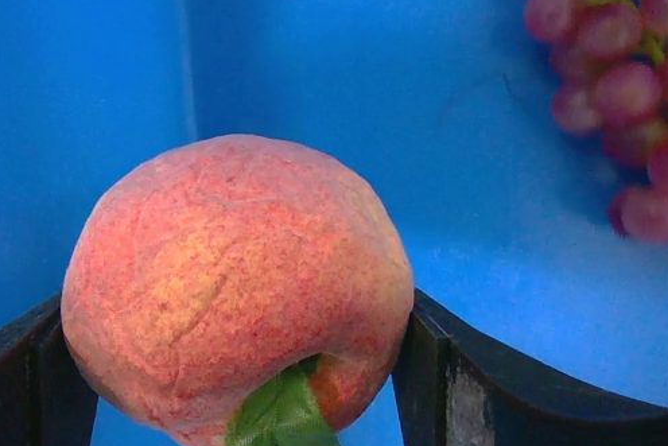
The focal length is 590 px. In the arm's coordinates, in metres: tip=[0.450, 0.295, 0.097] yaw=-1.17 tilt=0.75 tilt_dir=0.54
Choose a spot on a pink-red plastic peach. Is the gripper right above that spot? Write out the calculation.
Pink-red plastic peach: at (232, 243)
Going straight down, the gripper lands at: (252, 294)
Offset right in the image ~ 0.007 m, ignoring height (the point only appears left of the landing spot because of the viewpoint)
Offset up in the image ~ 0.021 m
Image right, in the arm's axes = (cos(yaw), sin(yaw)) = (cos(-1.17), sin(-1.17)) = (0.390, -0.921)
Image up, in the arm's axes = (-sin(yaw), cos(yaw)) = (0.921, 0.390)
Move = offset right * image right + offset up * image up = 0.007 * (0.390, -0.921) + 0.021 * (0.921, 0.390) = (0.022, 0.002) m
Target = tip + move = (0.450, 0.295) + (0.022, 0.002) = (0.472, 0.297) m
Distance to move = sqrt(0.022**2 + 0.002**2) = 0.022 m
Lined up (within 0.02 m)? 0.022 >= 0.02, so no
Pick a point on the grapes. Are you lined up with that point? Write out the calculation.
Grapes: at (663, 50)
Going straight down, the gripper lands at: (252, 294)
Offset right in the image ~ 0.116 m
Offset up in the image ~ 0.065 m
Image right, in the arm's axes = (cos(yaw), sin(yaw)) = (cos(-1.17), sin(-1.17)) = (0.390, -0.921)
Image up, in the arm's axes = (-sin(yaw), cos(yaw)) = (0.921, 0.390)
Move = offset right * image right + offset up * image up = 0.116 * (0.390, -0.921) + 0.065 * (0.921, 0.390) = (0.105, -0.081) m
Target = tip + move = (0.450, 0.295) + (0.105, -0.081) = (0.555, 0.214) m
Distance to move = sqrt(0.105**2 + (-0.081)**2) = 0.133 m
Lined up (within 0.02 m)? 0.133 >= 0.02, so no
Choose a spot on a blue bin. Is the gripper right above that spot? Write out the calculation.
Blue bin: at (30, 104)
Going straight down, the gripper lands at: (252, 294)
Offset right in the image ~ -0.048 m
Offset up in the image ~ 0.046 m
Image right, in the arm's axes = (cos(yaw), sin(yaw)) = (cos(-1.17), sin(-1.17)) = (0.390, -0.921)
Image up, in the arm's axes = (-sin(yaw), cos(yaw)) = (0.921, 0.390)
Move = offset right * image right + offset up * image up = -0.048 * (0.390, -0.921) + 0.046 * (0.921, 0.390) = (0.024, 0.062) m
Target = tip + move = (0.450, 0.295) + (0.024, 0.062) = (0.474, 0.357) m
Distance to move = sqrt(0.024**2 + 0.062**2) = 0.066 m
Lined up (within 0.02 m)? 0.066 >= 0.02, so no
